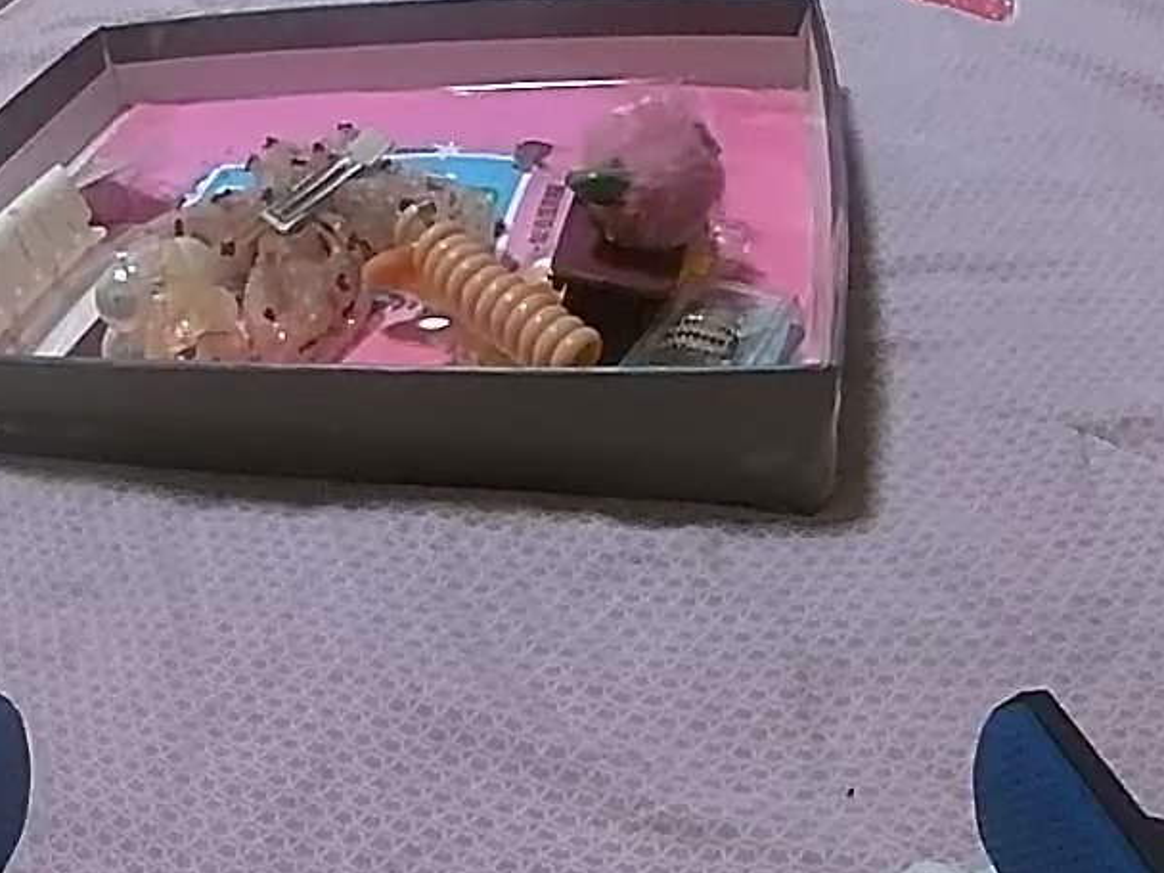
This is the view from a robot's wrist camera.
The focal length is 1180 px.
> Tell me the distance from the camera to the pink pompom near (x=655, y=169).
It's about 0.279 meters away.
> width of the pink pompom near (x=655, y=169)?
Looks like 0.034 meters.
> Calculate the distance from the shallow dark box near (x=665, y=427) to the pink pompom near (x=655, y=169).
~0.065 meters
